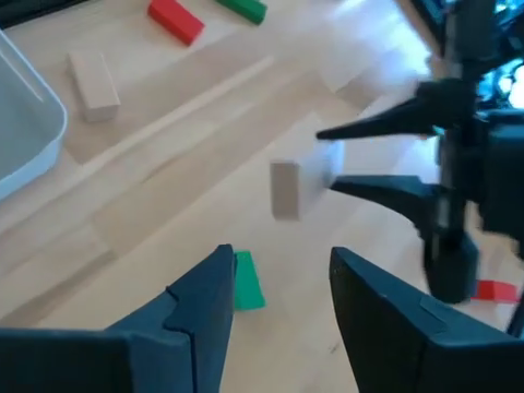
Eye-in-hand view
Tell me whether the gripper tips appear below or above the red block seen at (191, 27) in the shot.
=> below
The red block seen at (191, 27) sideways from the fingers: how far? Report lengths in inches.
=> left by 3 inches
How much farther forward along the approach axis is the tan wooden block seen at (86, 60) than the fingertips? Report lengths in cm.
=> 26 centimetres
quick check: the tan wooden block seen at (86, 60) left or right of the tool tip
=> left
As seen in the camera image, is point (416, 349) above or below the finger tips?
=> below
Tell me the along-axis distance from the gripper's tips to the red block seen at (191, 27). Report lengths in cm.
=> 36 centimetres
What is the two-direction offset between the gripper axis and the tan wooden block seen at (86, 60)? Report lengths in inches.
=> left by 6 inches; up by 3 inches
